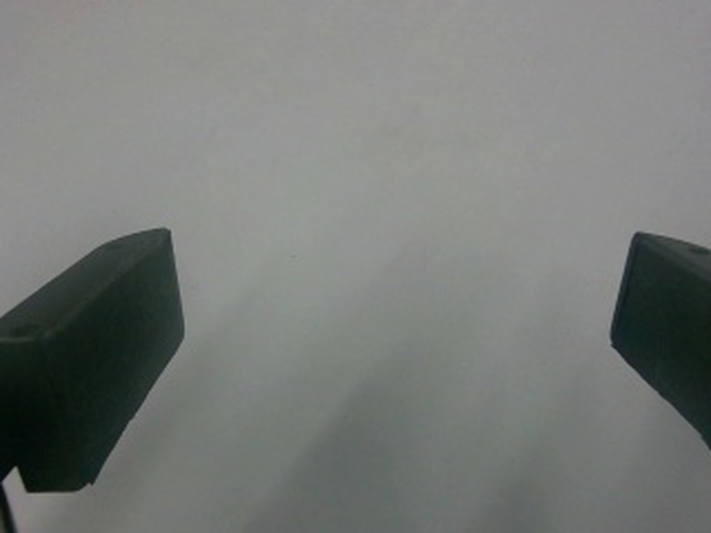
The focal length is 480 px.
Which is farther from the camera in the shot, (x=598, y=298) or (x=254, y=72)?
(x=254, y=72)

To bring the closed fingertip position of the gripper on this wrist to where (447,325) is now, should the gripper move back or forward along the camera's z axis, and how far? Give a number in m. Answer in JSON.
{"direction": "forward", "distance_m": 0.030}

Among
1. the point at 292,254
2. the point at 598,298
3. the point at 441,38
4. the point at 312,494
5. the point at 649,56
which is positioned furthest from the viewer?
the point at 441,38

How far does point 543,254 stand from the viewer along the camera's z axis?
15.2cm

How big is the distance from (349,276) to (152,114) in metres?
0.138

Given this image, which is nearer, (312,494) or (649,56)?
(312,494)

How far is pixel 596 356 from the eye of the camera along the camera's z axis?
0.130 m

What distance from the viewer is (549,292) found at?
14.4 centimetres

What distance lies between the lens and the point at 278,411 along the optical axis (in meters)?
0.133

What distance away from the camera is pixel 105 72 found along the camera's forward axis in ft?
0.839

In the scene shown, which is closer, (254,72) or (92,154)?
(92,154)

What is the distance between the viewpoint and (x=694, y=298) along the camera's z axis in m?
0.075

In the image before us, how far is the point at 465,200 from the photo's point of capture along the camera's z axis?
17.0 centimetres

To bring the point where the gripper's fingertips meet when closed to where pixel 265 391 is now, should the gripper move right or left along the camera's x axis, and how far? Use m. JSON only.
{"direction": "left", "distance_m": 0.037}

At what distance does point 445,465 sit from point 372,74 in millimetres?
175

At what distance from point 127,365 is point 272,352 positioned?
0.217ft

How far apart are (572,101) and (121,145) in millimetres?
194

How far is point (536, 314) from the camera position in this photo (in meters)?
0.140

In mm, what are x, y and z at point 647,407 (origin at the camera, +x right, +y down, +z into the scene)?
(74, 36, 120)

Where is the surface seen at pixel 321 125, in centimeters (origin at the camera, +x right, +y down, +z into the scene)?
(-1.5, -6.0, 20.5)

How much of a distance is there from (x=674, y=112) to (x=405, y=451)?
0.166 m

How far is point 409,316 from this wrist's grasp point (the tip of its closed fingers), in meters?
0.036

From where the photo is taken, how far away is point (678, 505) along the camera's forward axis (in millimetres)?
107

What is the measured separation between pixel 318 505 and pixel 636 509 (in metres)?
0.074

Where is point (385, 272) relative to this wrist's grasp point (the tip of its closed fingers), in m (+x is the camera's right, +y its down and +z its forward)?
(-0.002, 0.000, 0.045)

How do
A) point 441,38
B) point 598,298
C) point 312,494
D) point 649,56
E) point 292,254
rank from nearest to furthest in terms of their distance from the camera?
point 312,494 → point 598,298 → point 292,254 → point 649,56 → point 441,38

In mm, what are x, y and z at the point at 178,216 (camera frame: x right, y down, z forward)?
(-67, -19, 183)
